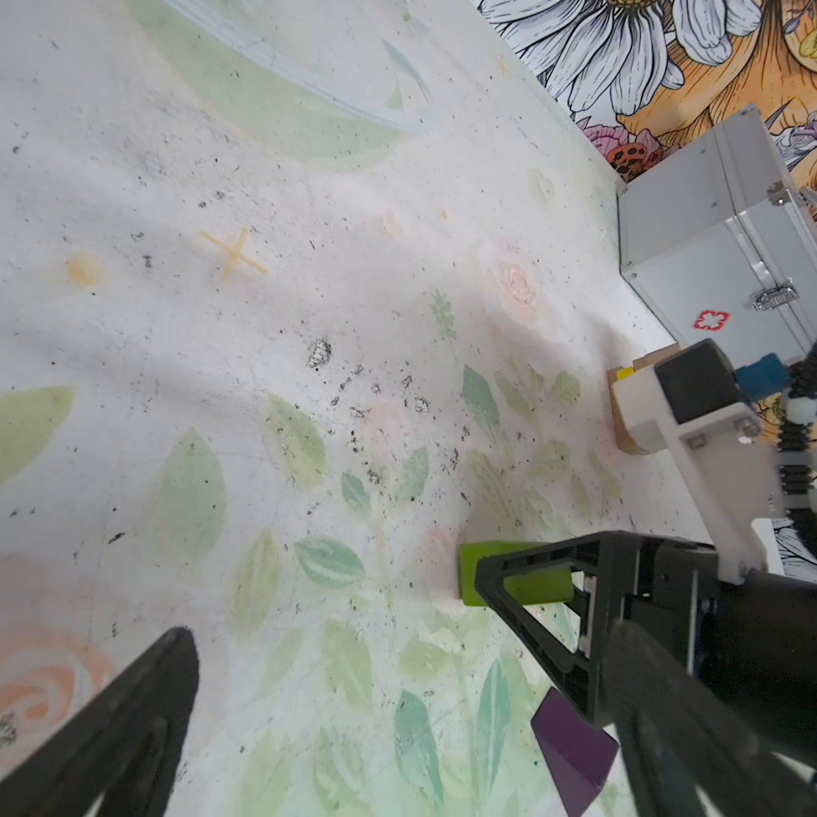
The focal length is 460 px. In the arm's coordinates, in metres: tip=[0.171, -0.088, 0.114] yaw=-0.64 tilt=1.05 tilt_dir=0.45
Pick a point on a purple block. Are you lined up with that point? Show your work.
Purple block: pixel (578, 747)
Going straight down, the gripper lands at: (218, 637)
Gap right in the picture: about 0.195 m
Gap up in the picture: about -0.056 m
Picture right, in the arm's axes = (cos(yaw), sin(yaw)) = (cos(-0.64), sin(-0.64)) = (0.802, -0.597)
Picture up, in the arm's axes = (-sin(yaw), cos(yaw)) = (0.597, 0.802)
Move = gap right * picture right + gap up * picture up = 0.195 * (0.802, -0.597) + (-0.056) * (0.597, 0.802) = (0.123, -0.161) m
Goal = tip + move = (0.171, -0.088) + (0.123, -0.161) = (0.294, -0.249) m
Distance to move = sqrt(0.123^2 + (-0.161)^2) = 0.203 m
Lined up (within 0.02 m)? 0.203 >= 0.02, so no
